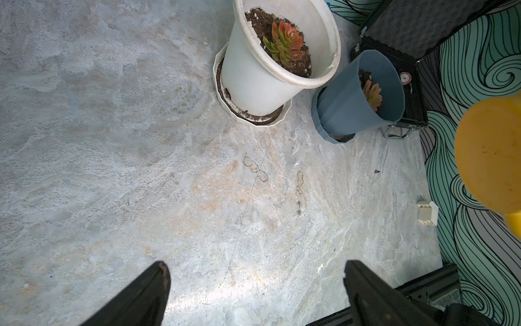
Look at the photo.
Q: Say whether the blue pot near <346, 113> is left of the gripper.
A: No
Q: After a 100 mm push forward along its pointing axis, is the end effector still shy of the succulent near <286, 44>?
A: Yes
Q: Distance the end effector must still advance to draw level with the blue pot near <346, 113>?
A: 299 mm
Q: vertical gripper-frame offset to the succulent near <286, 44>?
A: 115 mm up
